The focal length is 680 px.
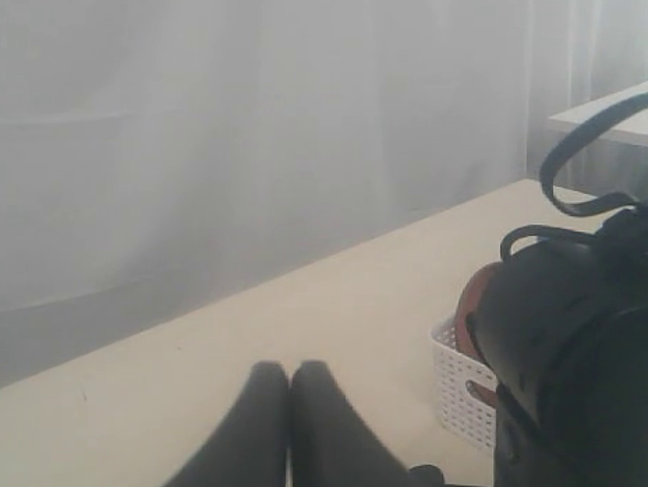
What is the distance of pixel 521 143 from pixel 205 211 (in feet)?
2.50

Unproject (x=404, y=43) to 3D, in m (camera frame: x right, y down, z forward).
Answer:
(0.139, -0.344, 1.192)

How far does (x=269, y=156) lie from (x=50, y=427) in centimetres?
60.7

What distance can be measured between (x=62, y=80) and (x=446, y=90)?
2.316 feet

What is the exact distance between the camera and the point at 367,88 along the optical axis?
1.18m

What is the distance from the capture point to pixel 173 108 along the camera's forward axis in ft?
3.26

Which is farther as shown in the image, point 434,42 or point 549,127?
point 549,127

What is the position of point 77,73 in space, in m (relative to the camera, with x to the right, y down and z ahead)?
(-0.327, -0.226, 0.901)

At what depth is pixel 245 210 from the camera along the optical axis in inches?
44.45

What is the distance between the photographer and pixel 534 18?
1.39m

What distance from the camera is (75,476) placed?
557mm

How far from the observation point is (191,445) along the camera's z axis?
581 mm

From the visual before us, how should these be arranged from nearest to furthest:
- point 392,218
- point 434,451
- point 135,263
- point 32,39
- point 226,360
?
point 434,451 → point 226,360 → point 32,39 → point 135,263 → point 392,218

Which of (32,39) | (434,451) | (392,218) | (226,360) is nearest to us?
(434,451)

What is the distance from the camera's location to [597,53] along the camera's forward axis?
1589 millimetres

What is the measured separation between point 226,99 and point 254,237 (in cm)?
24.4

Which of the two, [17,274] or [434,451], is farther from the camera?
[17,274]

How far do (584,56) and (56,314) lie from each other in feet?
4.04

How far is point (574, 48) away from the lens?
151.4cm

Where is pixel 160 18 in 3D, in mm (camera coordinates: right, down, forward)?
(-225, -309, 939)

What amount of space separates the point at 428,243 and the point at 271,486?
2.797ft

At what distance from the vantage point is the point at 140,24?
92.5 cm

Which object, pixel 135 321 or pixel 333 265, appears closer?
pixel 333 265
